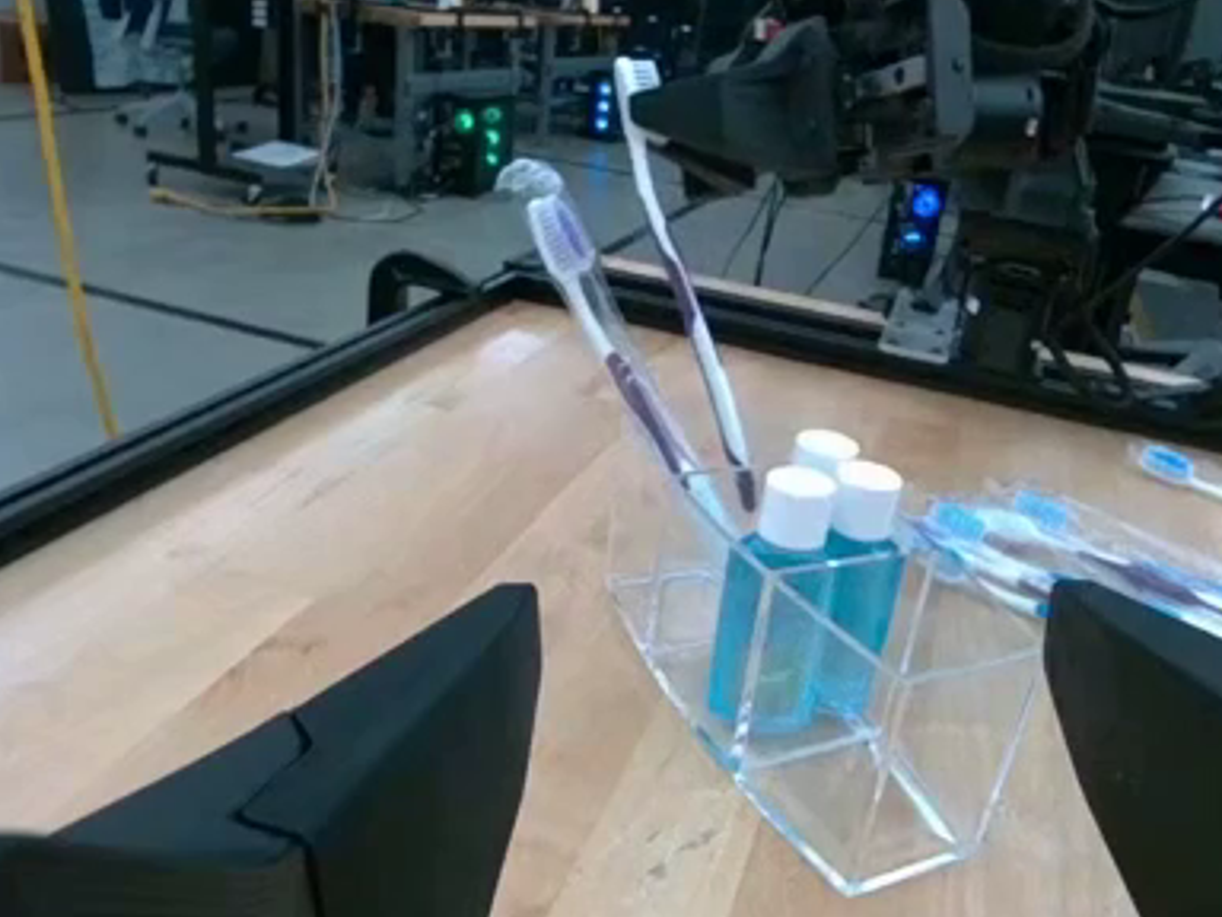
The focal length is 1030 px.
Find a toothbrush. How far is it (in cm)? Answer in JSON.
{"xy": [1169, 463], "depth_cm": 64.0}
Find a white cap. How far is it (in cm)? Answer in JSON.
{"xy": [793, 520], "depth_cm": 32.7}
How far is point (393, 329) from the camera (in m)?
0.645
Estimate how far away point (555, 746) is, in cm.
33.3
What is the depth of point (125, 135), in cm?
437.5
